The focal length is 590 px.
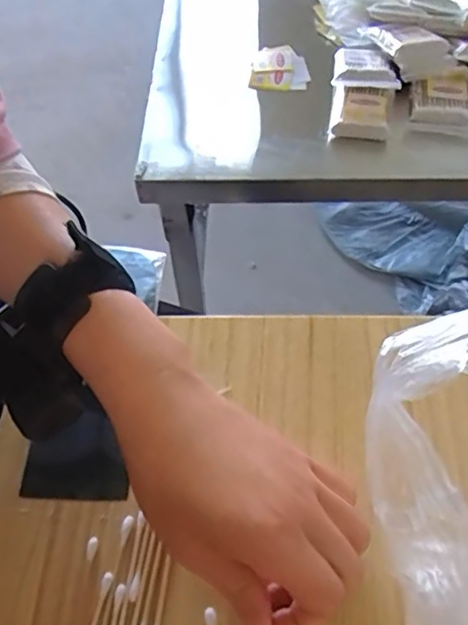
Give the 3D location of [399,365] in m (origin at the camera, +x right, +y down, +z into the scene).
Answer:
(0.069, 0.022, 0.247)

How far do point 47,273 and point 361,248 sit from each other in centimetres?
85.8

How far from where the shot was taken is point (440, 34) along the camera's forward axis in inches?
23.72

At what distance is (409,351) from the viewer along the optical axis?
0.813 feet

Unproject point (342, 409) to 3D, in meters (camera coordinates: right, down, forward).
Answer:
(0.064, 0.057, 0.351)

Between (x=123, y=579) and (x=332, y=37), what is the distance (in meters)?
0.603

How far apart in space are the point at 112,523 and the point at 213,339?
125 mm

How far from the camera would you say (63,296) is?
28.4 cm

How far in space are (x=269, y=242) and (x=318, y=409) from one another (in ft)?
2.773

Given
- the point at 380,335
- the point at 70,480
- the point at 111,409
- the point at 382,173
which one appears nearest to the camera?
the point at 111,409

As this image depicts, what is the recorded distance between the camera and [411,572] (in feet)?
0.912

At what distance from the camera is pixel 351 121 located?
571 mm

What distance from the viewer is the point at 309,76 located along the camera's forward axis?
631mm

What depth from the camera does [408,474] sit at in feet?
0.888

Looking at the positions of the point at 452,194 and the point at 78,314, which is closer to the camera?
the point at 78,314

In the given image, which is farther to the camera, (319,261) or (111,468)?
(319,261)

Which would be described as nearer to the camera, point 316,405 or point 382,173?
point 316,405

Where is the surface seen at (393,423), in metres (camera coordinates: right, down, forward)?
(0.072, 0.050, 0.270)

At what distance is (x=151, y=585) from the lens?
0.300 meters

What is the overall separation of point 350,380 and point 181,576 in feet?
0.478

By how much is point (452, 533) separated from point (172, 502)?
125 millimetres

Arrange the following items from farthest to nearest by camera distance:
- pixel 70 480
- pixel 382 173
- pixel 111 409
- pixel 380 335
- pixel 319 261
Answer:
pixel 319 261
pixel 382 173
pixel 380 335
pixel 70 480
pixel 111 409

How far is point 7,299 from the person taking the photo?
318 millimetres
